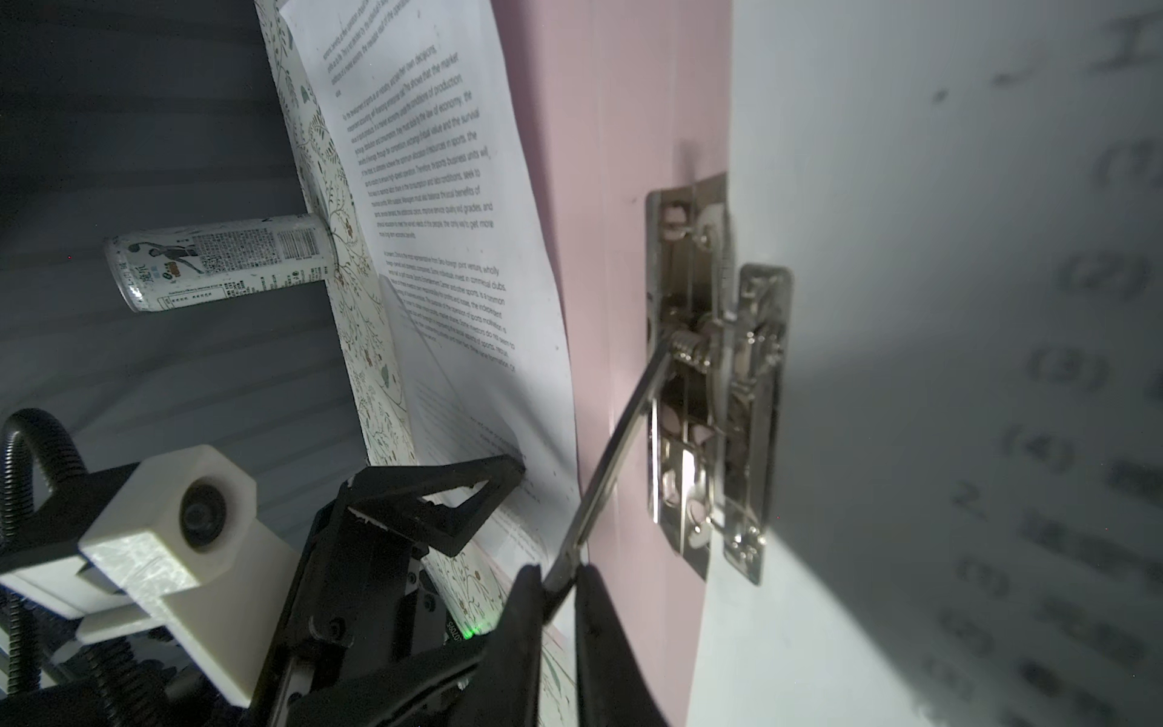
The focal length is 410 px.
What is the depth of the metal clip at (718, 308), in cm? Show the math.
Real size ~ 7.9 cm
Edges: (718, 175), (718, 529)
Size in pixels = 529 - 175 = 354 px
Distance from the camera = focal length * real size / size in pixels = 410 * 7.9 / 354 = 9.1 cm
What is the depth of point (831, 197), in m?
0.065
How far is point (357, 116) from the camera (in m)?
0.227
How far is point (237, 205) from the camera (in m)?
0.426
